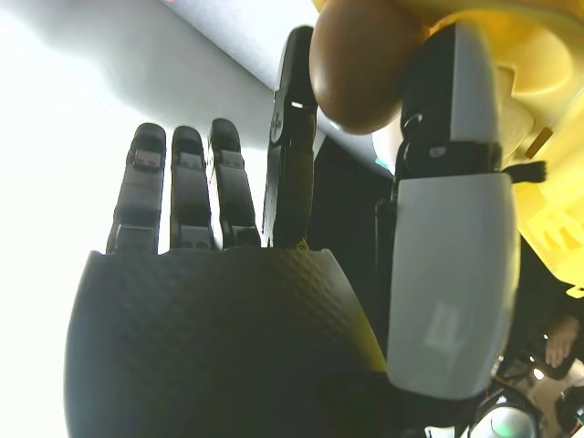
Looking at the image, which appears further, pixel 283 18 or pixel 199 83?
pixel 199 83

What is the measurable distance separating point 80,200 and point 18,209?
0.162 feet

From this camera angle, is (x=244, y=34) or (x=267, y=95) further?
(x=267, y=95)

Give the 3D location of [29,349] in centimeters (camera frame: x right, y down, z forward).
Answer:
(-28.3, 13.1, 29.3)

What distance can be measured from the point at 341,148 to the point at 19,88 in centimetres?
51.4

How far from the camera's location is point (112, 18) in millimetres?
237

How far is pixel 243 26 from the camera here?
236mm

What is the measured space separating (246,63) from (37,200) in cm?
25.3

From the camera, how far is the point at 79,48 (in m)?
0.23

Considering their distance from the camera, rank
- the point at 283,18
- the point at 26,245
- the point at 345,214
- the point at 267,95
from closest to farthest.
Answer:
the point at 283,18 → the point at 26,245 → the point at 267,95 → the point at 345,214

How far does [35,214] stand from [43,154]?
58mm

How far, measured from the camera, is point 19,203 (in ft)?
0.80

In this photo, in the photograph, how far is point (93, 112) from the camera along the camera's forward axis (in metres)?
0.26

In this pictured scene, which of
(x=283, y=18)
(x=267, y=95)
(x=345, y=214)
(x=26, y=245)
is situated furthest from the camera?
(x=345, y=214)

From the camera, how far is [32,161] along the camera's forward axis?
0.784ft

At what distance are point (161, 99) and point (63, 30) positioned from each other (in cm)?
9.5

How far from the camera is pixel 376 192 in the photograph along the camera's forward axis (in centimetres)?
72.9

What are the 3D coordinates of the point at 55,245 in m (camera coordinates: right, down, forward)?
(-0.240, 0.018, 0.280)

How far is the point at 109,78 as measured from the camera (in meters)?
0.26

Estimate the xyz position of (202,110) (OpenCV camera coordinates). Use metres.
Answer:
(-0.111, -0.140, 0.343)

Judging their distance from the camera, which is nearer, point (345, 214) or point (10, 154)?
point (10, 154)

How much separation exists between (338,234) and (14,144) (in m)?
0.57

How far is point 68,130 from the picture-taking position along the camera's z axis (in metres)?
0.25
